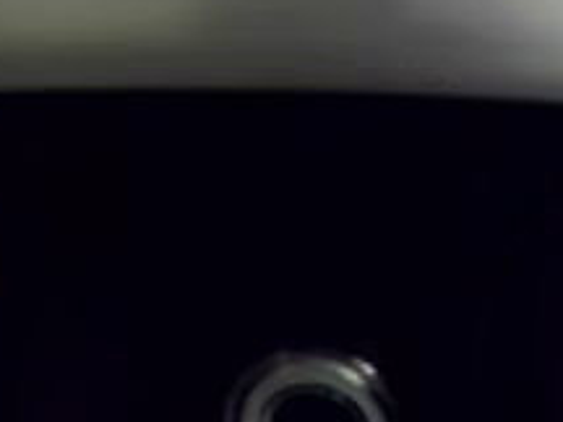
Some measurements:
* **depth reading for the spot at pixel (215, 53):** 16.5 centimetres
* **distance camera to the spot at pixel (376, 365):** 17.1 centimetres
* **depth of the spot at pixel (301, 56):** 16.3 centimetres
